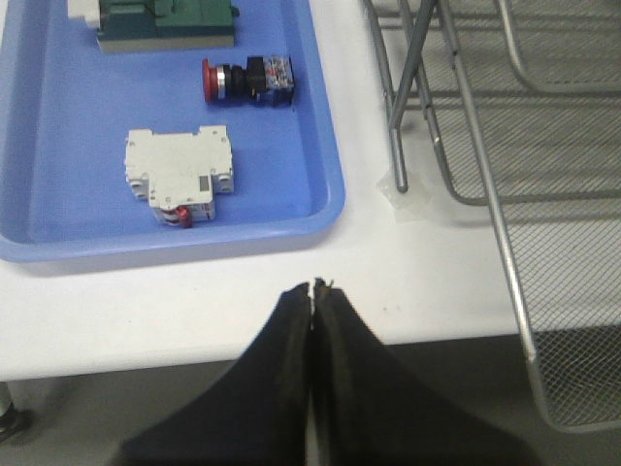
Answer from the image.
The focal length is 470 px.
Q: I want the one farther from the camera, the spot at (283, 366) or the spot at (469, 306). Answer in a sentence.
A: For the spot at (283, 366) versus the spot at (469, 306), the deeper object is the spot at (469, 306).
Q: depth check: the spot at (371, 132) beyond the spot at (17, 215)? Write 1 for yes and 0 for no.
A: 1
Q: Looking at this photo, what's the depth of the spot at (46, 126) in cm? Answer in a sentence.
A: The spot at (46, 126) appears at a camera distance of 39.4 cm.
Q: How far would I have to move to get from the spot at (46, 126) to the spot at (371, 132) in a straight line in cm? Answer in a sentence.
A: The distance separating the spot at (46, 126) and the spot at (371, 132) is roughly 27.5 cm.
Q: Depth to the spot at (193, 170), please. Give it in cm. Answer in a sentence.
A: The spot at (193, 170) is at a depth of 35.0 cm.
